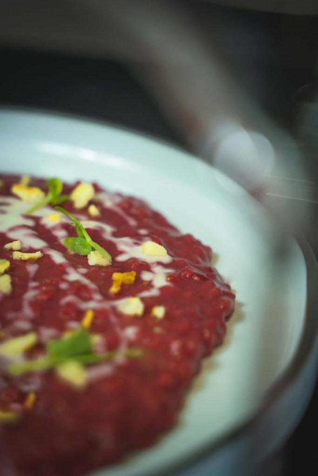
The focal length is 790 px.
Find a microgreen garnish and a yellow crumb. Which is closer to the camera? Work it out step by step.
Microgreen garnish: at (70, 353), depth ~ 21.8 cm
Yellow crumb: at (27, 193), depth ~ 30.0 cm
Comparison: 21.8 < 30.0
Closer to the camera: microgreen garnish
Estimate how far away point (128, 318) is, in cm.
23.8
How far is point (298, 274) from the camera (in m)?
0.261
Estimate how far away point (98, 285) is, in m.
0.252
